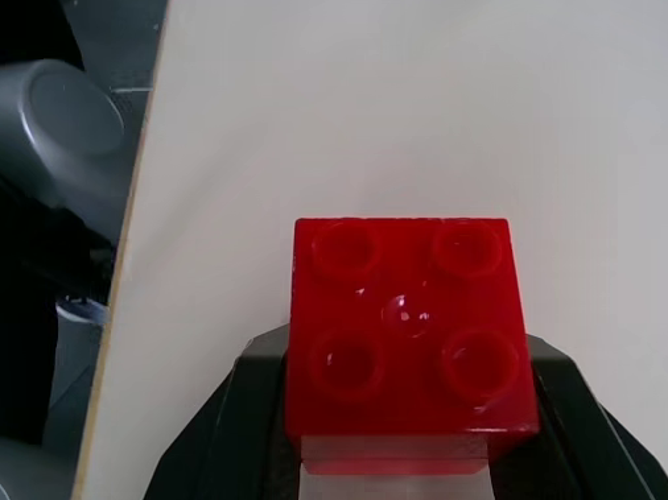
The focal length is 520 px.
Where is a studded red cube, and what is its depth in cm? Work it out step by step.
Pixel: (409, 367)
Edge pixels: (289, 346), (527, 346)
Apparent size = 527 - 289 = 238 px
Physical size: about 3.2 cm
Depth = focal length * physical size / apparent size = 520 * 3.2 / 238 = 7.0 cm
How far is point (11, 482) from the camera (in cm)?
22.7
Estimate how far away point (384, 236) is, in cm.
7.6
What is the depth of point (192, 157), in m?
0.142
